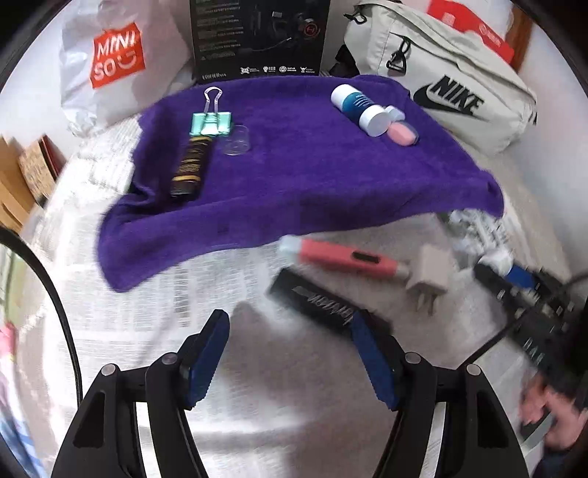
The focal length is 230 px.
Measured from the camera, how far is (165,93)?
246 mm

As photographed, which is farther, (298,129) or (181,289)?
(298,129)

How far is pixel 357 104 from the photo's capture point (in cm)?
20.0

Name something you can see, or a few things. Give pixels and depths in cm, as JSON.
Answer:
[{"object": "white plug adapter", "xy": [428, 276], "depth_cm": 12.3}, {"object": "purple towel", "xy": [294, 166], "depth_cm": 18.4}, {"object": "dark tube", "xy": [189, 167], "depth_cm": 16.5}, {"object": "pink eraser", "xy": [402, 134], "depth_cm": 20.3}, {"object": "blue-and-white bottle", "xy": [360, 109], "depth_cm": 19.8}, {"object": "green binder clip", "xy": [211, 123], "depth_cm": 19.2}]

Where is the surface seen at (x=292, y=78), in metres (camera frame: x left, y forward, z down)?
(-0.002, 0.220, -0.221)

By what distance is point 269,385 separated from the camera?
0.110 metres

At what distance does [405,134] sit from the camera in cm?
20.3

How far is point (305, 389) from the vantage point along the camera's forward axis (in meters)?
0.110

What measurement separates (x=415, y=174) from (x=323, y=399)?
212mm

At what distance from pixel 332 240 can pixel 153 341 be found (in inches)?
5.46

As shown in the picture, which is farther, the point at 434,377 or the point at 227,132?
the point at 227,132

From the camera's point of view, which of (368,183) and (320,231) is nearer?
(368,183)

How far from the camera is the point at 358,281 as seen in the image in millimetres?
145

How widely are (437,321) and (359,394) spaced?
77 mm

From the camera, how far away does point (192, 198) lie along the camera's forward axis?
0.524 feet

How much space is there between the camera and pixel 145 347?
0.372ft

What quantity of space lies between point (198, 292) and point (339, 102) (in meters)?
0.250

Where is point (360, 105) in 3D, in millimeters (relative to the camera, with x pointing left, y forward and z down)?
(-76, 197, -162)
